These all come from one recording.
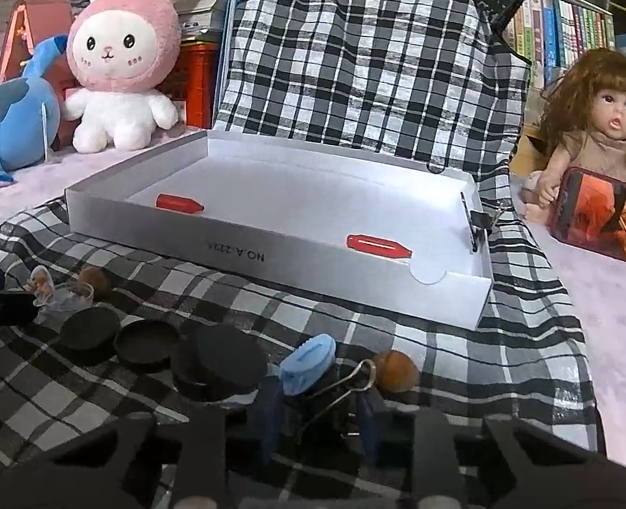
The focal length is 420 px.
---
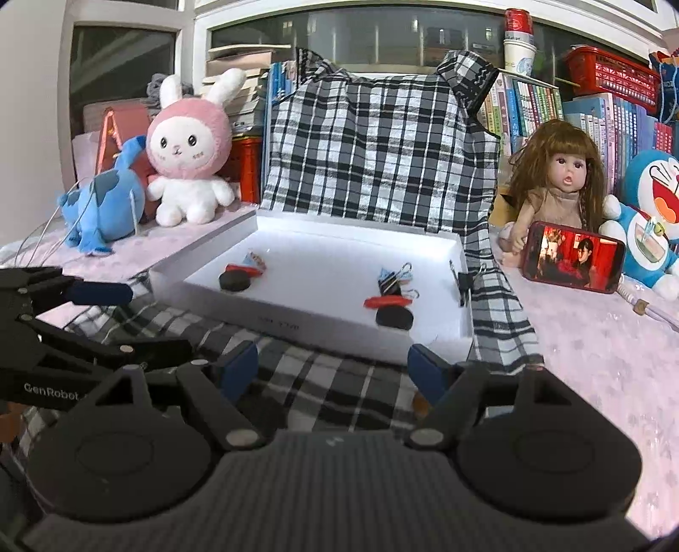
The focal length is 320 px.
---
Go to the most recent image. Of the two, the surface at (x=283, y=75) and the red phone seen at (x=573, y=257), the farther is the surface at (x=283, y=75).
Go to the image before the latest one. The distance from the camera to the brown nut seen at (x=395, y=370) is 0.180m.
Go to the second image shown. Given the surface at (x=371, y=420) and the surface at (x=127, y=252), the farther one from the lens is the surface at (x=127, y=252).
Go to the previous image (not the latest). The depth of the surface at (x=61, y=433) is 0.138m.
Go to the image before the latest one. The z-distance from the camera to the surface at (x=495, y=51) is 0.446m.
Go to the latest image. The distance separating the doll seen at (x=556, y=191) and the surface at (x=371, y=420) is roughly 0.418m.
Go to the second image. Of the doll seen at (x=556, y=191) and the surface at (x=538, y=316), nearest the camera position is the surface at (x=538, y=316).
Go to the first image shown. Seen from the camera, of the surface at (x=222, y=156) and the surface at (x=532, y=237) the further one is the surface at (x=222, y=156).
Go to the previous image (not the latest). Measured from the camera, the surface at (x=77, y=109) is 0.508m away.
